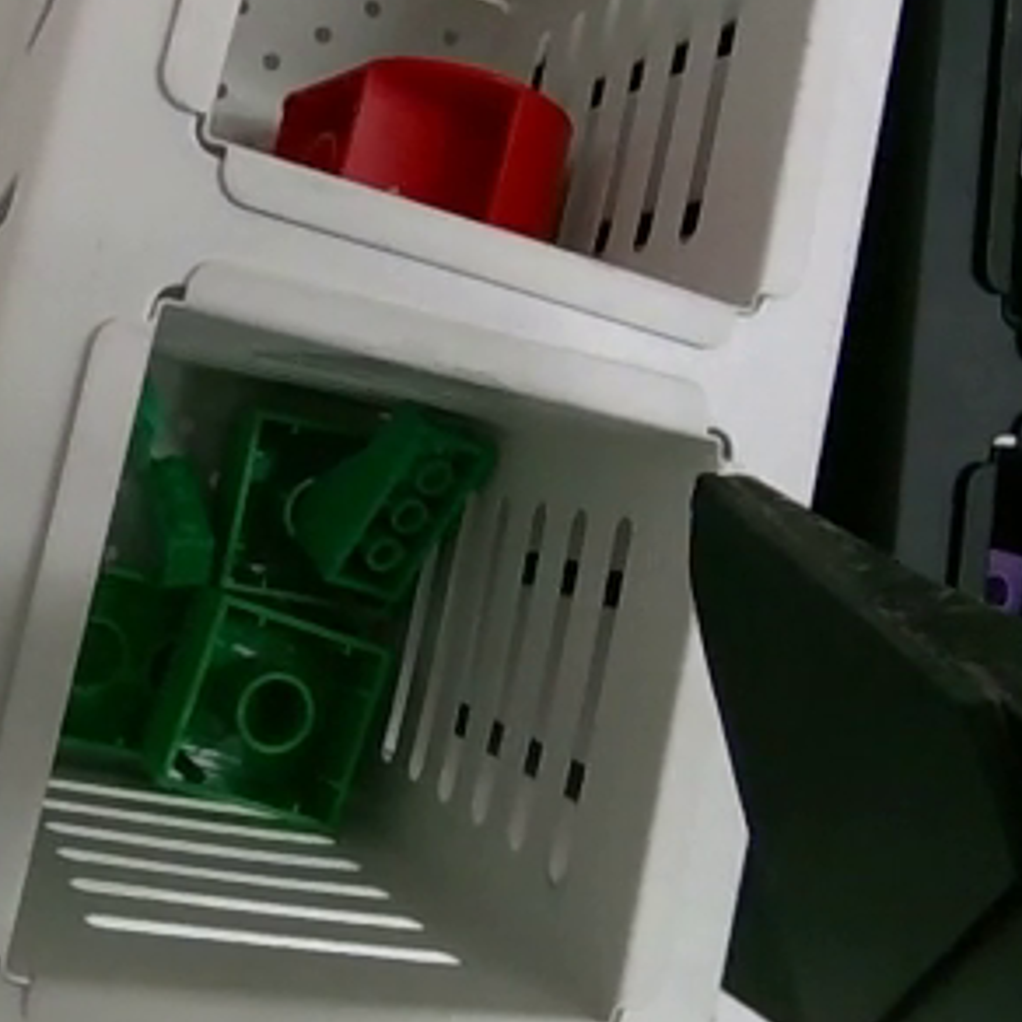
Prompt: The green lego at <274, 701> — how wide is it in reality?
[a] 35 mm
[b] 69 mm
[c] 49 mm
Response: a

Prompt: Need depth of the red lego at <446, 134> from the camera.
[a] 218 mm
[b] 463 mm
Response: a

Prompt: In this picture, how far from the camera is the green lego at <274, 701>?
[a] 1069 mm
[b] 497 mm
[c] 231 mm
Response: c

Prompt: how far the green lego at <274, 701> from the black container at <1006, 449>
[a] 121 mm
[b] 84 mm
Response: a

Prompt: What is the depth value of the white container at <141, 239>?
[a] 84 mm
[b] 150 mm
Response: b

